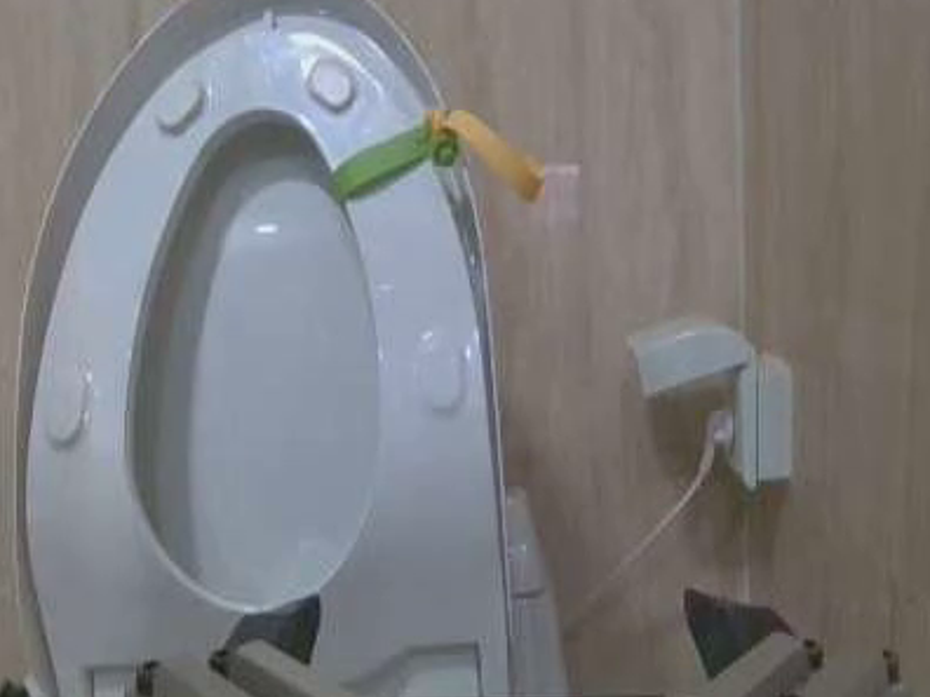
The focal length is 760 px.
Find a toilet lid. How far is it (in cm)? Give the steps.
Location: (259, 402)
Edge pixels: (24, 330), (487, 330)
Apparent span = 487 - 24 = 463 px
Physical span: about 37.1 cm
Distance from the camera = focal length * physical span / apparent span = 760 * 37.1 / 463 = 60.9 cm
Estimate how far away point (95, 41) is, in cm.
89.9
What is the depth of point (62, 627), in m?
0.602
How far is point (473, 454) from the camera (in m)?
0.562
